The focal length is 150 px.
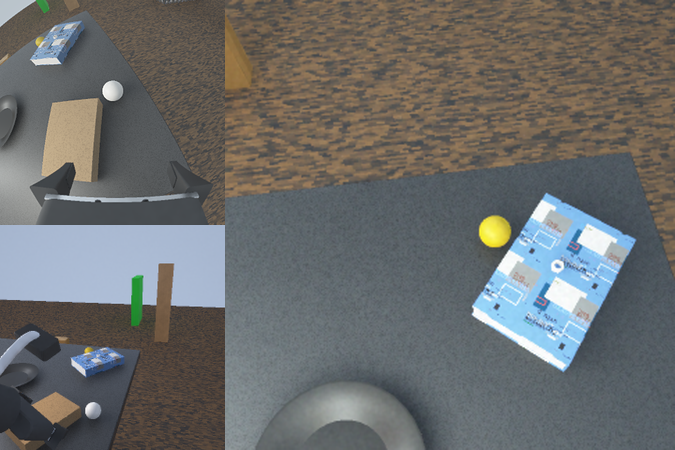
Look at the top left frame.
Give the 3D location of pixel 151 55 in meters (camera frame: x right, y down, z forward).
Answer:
(0.340, -0.517, 1.262)

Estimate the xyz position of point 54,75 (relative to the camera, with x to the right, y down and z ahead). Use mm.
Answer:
(-167, -112, 408)

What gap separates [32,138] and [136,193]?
0.280 m

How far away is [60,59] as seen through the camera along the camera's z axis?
16.04 inches

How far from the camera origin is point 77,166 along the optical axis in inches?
9.86

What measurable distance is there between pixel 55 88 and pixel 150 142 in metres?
0.278

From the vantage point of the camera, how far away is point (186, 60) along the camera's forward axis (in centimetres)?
116.8

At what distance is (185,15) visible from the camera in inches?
57.14

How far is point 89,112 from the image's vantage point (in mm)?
288

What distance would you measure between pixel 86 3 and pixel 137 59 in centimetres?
172.7

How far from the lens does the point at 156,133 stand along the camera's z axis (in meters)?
0.277

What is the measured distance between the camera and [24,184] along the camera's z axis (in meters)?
0.295

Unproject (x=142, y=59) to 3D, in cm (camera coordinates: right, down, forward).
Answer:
(25.8, -47.7, 126.5)

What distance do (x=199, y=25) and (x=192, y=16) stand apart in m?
0.225

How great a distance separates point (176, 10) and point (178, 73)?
1.136 m

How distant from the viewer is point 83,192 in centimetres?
26.1

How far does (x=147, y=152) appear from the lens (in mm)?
266
